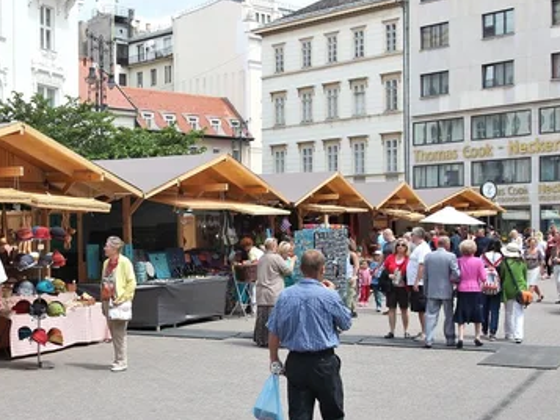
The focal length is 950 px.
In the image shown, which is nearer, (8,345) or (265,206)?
(8,345)

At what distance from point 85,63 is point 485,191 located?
34669 millimetres

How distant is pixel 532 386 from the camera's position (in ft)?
35.0

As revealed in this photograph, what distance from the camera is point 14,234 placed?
1505 centimetres

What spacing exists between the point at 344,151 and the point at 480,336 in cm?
4365

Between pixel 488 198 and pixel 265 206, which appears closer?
pixel 265 206

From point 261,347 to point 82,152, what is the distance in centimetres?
1983

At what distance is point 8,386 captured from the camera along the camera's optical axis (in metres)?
10.6

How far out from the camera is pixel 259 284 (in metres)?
13.5

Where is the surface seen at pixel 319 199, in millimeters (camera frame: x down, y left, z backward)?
(-266, -1028, -25240)

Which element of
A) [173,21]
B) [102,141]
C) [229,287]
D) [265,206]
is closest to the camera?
[229,287]

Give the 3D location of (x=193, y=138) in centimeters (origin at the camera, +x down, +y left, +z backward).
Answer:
(-326, 394, -4334)

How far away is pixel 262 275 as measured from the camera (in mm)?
13463

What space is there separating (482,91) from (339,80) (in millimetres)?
10086

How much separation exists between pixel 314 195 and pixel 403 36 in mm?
31888

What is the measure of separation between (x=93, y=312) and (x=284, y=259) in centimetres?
315

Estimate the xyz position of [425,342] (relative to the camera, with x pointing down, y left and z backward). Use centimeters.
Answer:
(195, -214, -1413)

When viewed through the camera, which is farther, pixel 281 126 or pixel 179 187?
pixel 281 126

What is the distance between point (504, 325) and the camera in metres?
15.2

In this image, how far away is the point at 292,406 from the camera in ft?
20.9

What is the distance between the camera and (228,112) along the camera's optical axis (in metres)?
75.1

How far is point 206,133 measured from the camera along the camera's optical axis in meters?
68.0

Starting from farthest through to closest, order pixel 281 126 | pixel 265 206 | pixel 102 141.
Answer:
pixel 281 126
pixel 102 141
pixel 265 206
